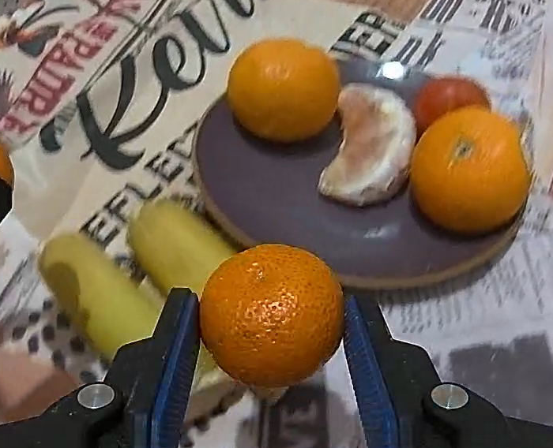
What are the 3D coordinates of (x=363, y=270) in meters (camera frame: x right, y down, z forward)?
(0.040, 0.021, 0.222)

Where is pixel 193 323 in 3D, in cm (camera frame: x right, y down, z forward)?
(-1.9, 2.3, 11.0)

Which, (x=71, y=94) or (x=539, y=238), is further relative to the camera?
(x=71, y=94)

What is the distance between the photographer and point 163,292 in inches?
8.60

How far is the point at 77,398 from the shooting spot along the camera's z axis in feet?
0.255

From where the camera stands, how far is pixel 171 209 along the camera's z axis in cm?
23.5

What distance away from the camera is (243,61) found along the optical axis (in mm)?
275

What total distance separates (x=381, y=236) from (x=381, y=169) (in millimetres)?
35

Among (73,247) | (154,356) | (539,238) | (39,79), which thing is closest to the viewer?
(154,356)

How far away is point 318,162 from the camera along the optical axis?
0.286m

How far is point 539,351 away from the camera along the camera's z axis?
203mm

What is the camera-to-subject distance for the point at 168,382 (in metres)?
0.087

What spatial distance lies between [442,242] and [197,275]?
121mm

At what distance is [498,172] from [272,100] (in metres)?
0.127

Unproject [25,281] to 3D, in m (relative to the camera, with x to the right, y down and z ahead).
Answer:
(-0.138, 0.034, 0.245)

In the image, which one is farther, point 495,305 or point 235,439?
point 495,305

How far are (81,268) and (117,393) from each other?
0.482 ft

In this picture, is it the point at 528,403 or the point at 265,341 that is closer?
the point at 265,341

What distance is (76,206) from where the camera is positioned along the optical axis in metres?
0.280

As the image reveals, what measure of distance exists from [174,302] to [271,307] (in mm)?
23

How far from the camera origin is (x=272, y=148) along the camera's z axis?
292 mm

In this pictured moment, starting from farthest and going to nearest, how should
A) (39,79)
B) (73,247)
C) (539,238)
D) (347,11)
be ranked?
1. (347,11)
2. (39,79)
3. (539,238)
4. (73,247)

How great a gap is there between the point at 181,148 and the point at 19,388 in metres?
0.173
